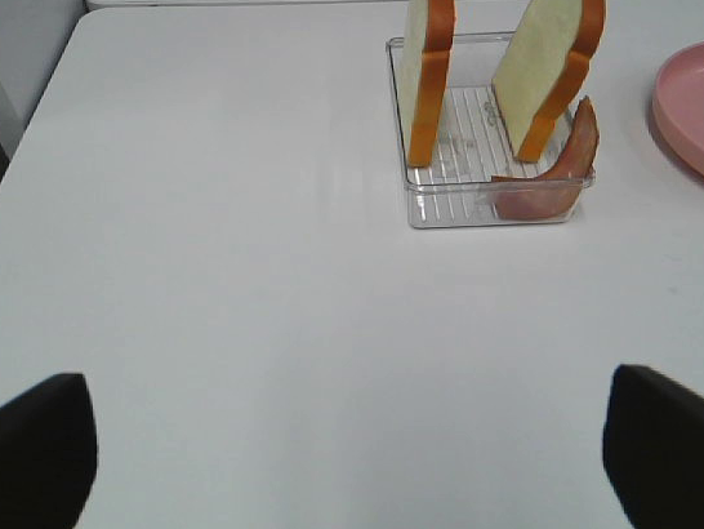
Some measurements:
more distant of the spot at pixel column 488, row 129 / the spot at pixel column 315, row 394: spot at pixel column 488, row 129
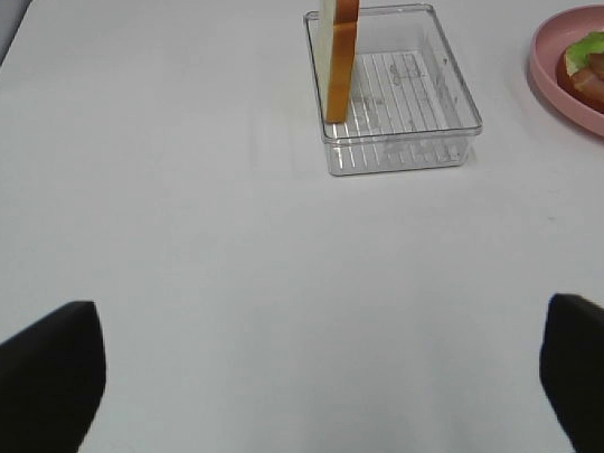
more distant of the upright bread slice seen at column 338, row 31 / the spot at pixel column 122, row 77: spot at pixel column 122, row 77
